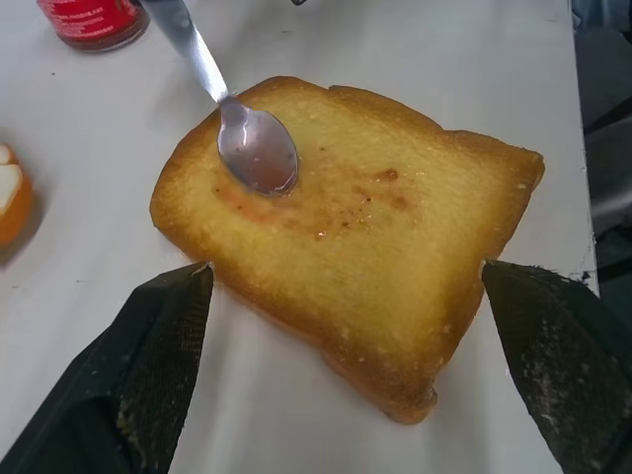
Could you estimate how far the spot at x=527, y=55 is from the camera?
205 millimeters, roughly.

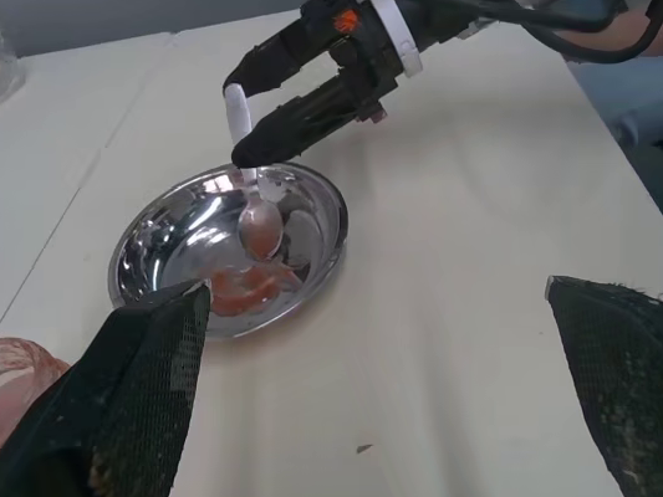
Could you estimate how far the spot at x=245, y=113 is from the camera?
307 millimeters, roughly.

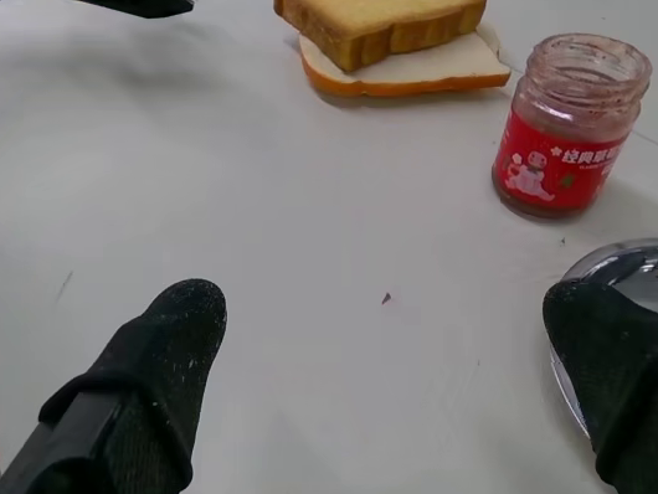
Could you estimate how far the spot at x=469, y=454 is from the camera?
179 millimeters, roughly.

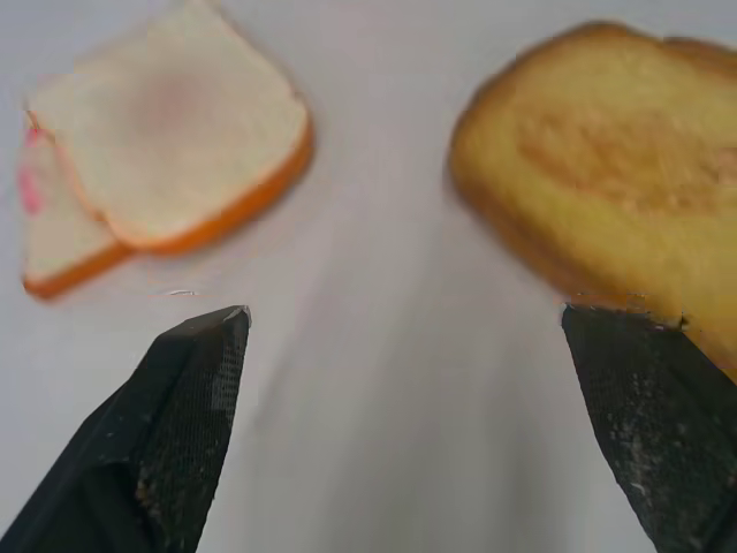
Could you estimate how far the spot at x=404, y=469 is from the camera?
139 millimeters, roughly.

